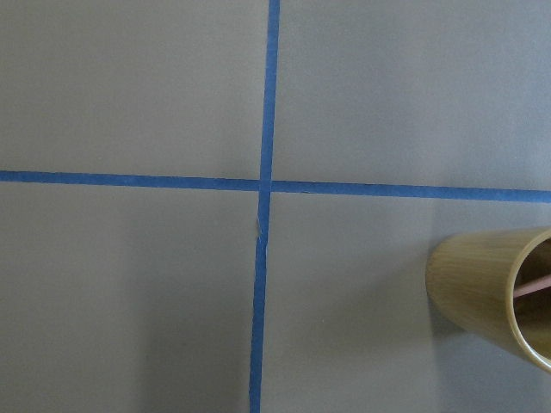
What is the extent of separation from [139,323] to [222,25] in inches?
10.79

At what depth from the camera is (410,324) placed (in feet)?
1.099

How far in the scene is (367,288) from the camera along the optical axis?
1.110ft

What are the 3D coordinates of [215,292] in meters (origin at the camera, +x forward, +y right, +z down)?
(0.342, -0.052, 0.075)

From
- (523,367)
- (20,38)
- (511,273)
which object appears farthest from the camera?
(20,38)

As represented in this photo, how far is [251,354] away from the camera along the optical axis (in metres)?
0.337

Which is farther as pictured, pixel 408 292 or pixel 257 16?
pixel 257 16

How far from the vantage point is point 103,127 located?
356mm

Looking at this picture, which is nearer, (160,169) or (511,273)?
(511,273)

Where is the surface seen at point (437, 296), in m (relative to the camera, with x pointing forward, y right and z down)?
(0.313, 0.127, 0.072)

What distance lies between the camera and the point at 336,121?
1.147 feet

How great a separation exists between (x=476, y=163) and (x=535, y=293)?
0.114 meters

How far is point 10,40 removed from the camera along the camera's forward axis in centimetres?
36.5

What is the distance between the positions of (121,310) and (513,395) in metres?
0.337

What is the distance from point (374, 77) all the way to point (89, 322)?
327 mm

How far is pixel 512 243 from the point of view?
8.90 inches

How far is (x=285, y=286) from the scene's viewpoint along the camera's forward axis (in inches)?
13.41

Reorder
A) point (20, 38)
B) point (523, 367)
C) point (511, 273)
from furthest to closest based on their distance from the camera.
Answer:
point (20, 38), point (523, 367), point (511, 273)

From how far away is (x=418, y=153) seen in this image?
34.5 centimetres

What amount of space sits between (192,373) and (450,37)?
369 millimetres

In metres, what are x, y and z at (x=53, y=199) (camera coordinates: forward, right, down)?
(0.353, -0.197, -0.005)

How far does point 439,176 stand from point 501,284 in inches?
5.70

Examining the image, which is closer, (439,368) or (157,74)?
(439,368)
